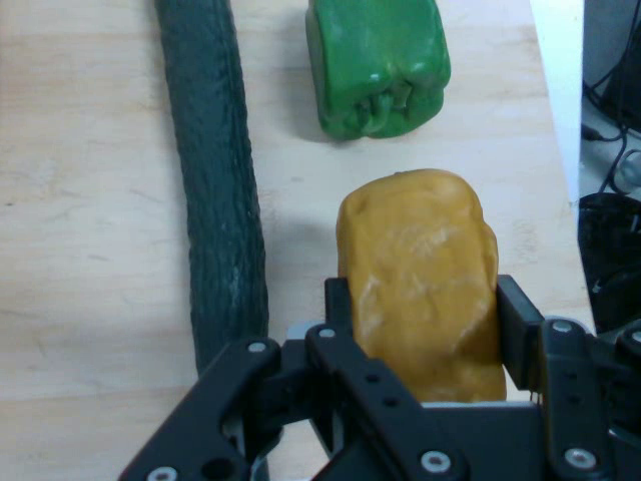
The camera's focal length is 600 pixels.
Prompt: Could you estimate how far the surface at column 228, row 262 is from the camera?
1: 0.44 metres
2: 0.69 metres
3: 0.28 metres
4: 1.08 metres
Response: 3: 0.28 metres

Prompt: Compute the depth of the surface at column 576, row 444 in camera coordinates.
1: 0.06 metres
2: 0.10 metres
Response: 2: 0.10 metres

Prompt: what is distance between the surface at column 10, row 234 and the surface at column 41, row 97
1: 0.17 metres
2: 0.08 metres
3: 0.37 metres
Response: 2: 0.08 metres

Prompt: Check if the surface at column 398, row 354 is closer to camera than the surface at column 186, row 186.
1: No
2: Yes
Response: 2: Yes

Prompt: How far away does the surface at column 37, row 151 sit from the point where this was shot?
1: 0.57 metres
2: 1.83 metres
3: 1.02 metres
4: 0.32 metres
Response: 4: 0.32 metres

Prompt: Could you estimate how far the surface at column 10, row 234 is from the camera?
1: 0.89 metres
2: 0.30 metres
3: 1.53 metres
4: 0.52 metres
Response: 2: 0.30 metres

Prompt: distance from camera to the surface at column 41, row 97?
1: 0.17 metres
2: 0.32 metres
Response: 2: 0.32 metres

Prompt: Please give distance of the surface at column 228, row 262 from the surface at column 37, row 151.
1: 0.24 metres
2: 0.12 metres
Response: 2: 0.12 metres

